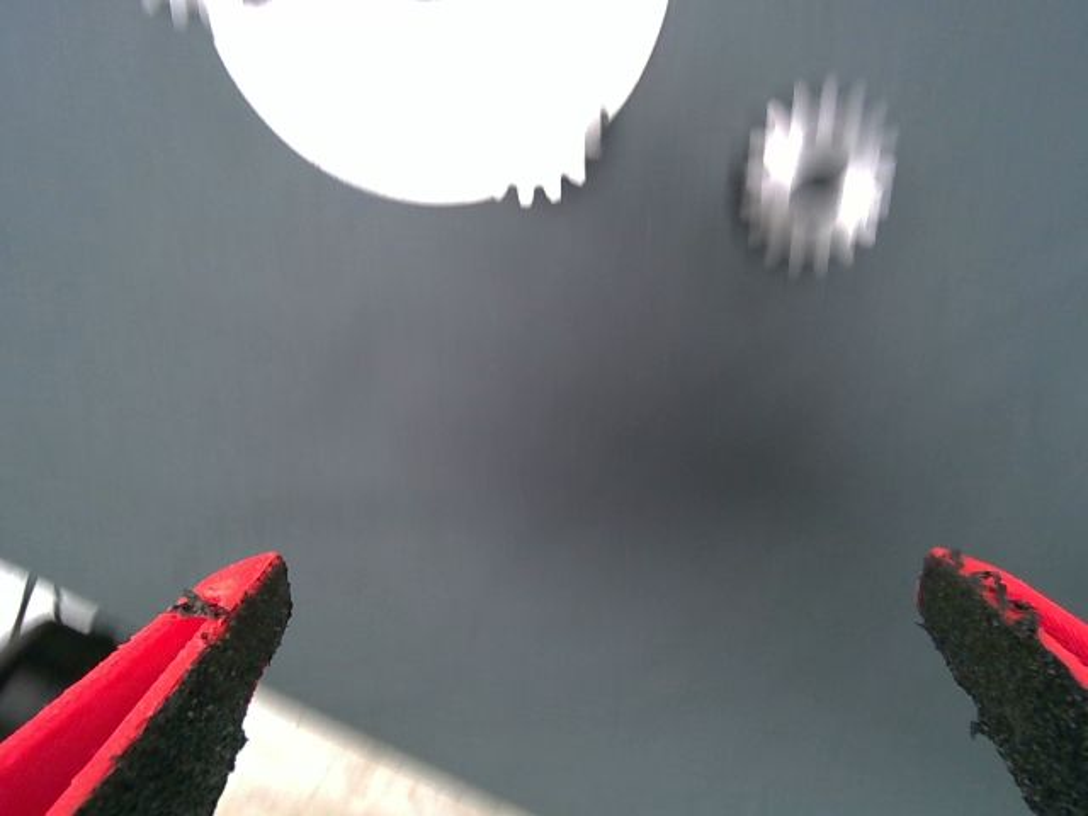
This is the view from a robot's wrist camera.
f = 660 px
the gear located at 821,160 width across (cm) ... 4.4
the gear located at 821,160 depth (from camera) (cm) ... 19.0
